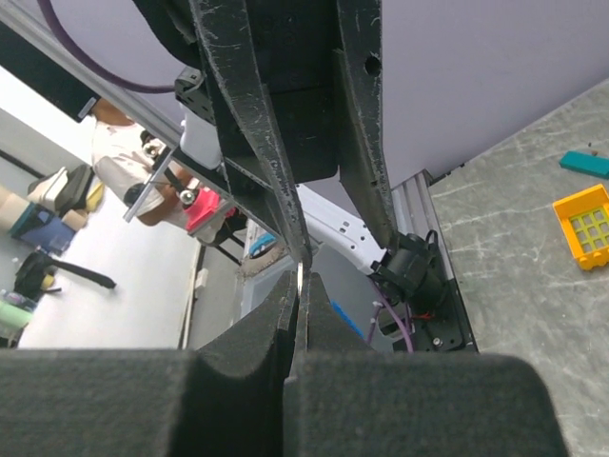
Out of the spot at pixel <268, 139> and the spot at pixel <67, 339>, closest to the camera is the spot at pixel <268, 139>.
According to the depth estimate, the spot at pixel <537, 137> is 69.6 cm from the camera.
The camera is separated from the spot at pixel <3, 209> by 249.4 cm.
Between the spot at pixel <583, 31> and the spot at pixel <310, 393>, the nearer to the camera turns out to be the spot at pixel <310, 393>.
